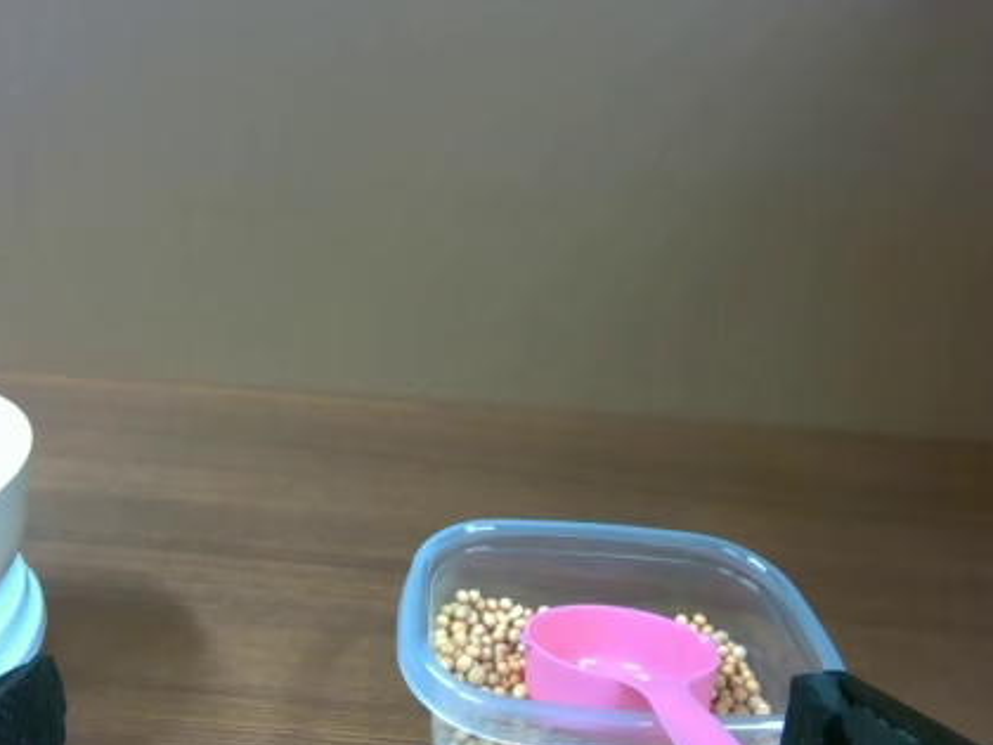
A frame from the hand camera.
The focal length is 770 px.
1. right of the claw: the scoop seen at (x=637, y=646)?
yes
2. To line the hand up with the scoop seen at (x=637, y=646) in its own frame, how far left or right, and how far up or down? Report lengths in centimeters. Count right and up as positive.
(8, -15)
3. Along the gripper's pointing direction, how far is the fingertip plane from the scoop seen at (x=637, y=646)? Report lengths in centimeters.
18
